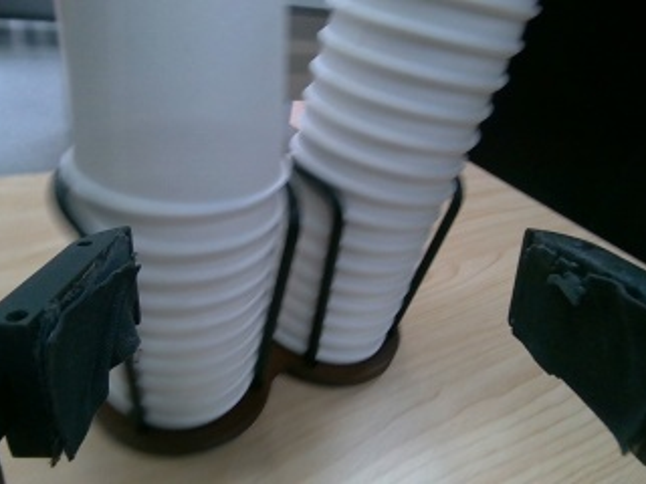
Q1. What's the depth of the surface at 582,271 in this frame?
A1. Approx. 8.6cm

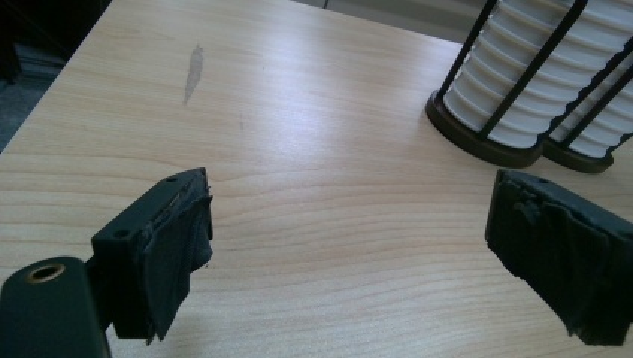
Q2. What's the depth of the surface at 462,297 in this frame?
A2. Approx. 15.5cm

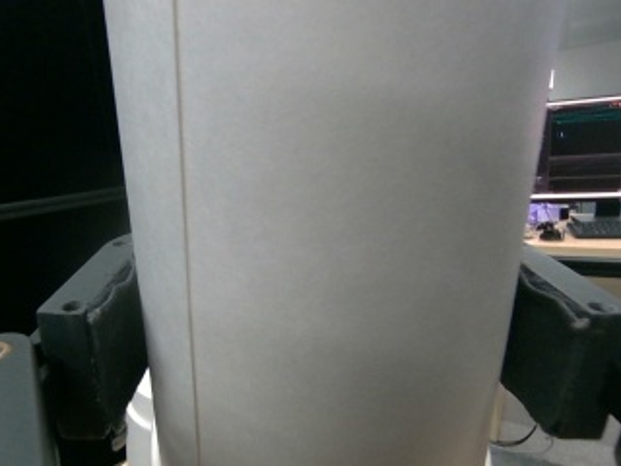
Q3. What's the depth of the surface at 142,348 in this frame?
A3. Approx. 8.0cm

